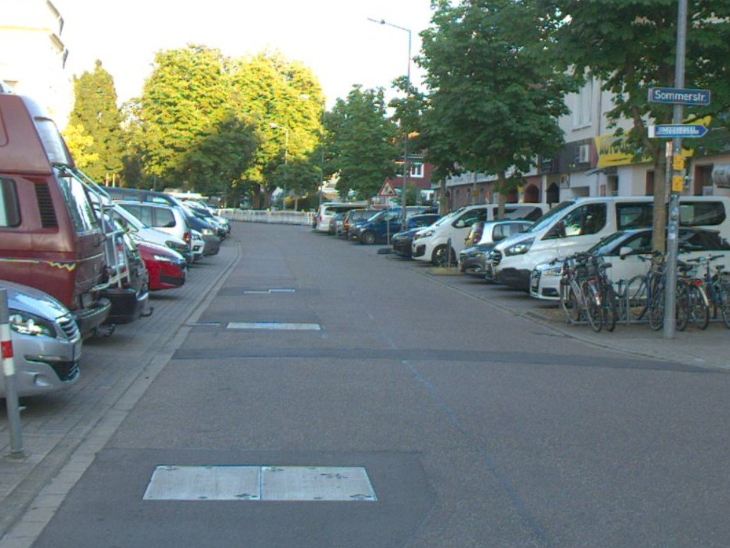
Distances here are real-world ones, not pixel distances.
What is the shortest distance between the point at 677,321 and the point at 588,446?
8906 millimetres

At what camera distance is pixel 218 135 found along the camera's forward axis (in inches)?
2686

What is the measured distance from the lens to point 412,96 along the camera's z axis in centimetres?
4989

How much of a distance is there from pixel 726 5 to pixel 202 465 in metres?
13.9

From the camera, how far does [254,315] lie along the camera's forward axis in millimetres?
19617

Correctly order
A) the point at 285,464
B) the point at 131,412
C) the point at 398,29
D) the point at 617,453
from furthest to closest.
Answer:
the point at 398,29, the point at 131,412, the point at 617,453, the point at 285,464

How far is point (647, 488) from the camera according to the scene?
7.71 meters

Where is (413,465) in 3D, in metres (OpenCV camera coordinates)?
(0.31, 1.15, 8.10)

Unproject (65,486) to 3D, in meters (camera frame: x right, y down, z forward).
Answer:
(-1.71, 1.15, 7.32)

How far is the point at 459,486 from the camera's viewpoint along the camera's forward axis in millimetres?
7519

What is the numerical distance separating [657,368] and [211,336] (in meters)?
5.74

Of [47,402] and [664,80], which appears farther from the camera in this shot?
[664,80]

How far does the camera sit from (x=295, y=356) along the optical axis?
1400cm

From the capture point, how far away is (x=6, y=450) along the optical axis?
8256 millimetres

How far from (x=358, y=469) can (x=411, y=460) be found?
1.50 feet

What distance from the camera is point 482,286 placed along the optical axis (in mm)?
30172

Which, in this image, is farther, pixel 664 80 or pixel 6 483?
pixel 664 80

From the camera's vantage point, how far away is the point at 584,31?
762 inches

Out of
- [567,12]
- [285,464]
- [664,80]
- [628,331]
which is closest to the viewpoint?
[285,464]

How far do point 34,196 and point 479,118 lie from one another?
23862mm

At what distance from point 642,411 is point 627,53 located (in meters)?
11.1

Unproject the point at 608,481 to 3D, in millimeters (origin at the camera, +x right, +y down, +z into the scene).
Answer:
(1467, 1189, 7759)

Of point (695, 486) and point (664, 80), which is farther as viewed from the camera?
point (664, 80)
